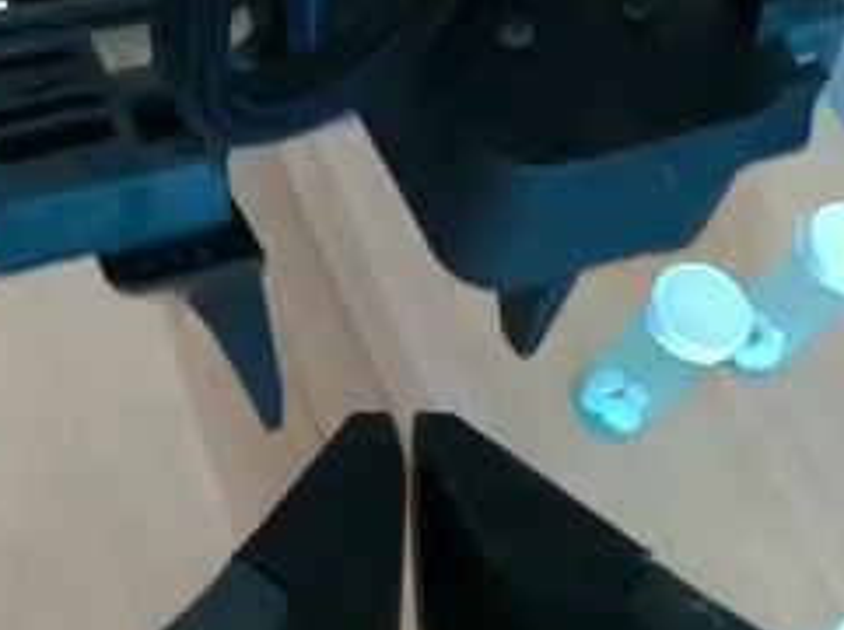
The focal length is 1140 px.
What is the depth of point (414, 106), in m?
0.172
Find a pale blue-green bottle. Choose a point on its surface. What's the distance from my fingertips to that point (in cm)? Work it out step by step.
Where the fingertips would meet: at (395, 475), depth: about 10.9 cm
Pale blue-green bottle: at (681, 341), depth: about 30.0 cm
Forward = object depth - fingertip depth = 30.0 - 10.9 = 19.1 cm
Right of the fingertips: about 9.4 cm
Down from the fingertips: about -0.3 cm
Straight-line distance = sqrt(forward^2 + right^2 + down^2) = sqrt(19.1^2 + 9.4^2 + (-0.3)^2) = 21.3 cm
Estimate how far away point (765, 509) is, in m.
0.334
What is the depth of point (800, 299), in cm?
33.0
